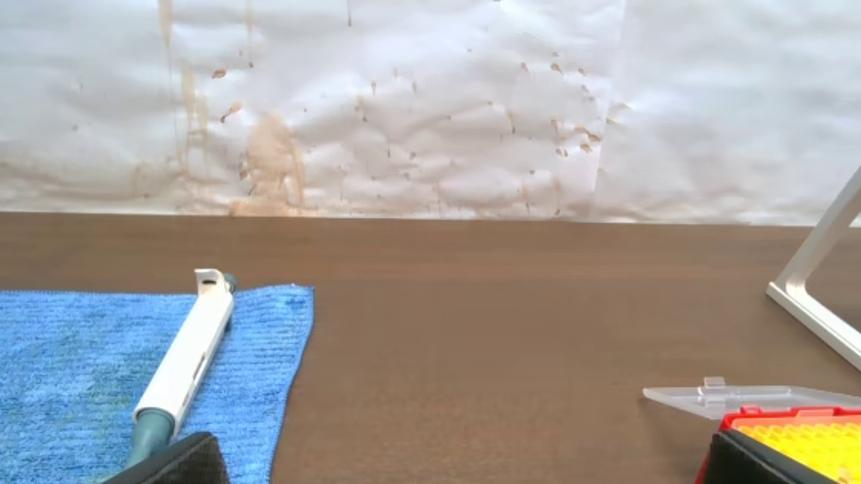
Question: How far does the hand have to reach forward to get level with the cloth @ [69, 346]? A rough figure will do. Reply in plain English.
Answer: Around 216 mm forward.

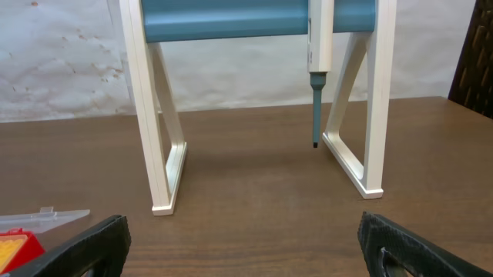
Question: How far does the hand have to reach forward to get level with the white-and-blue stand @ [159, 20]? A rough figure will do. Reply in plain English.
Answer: Around 228 mm forward.

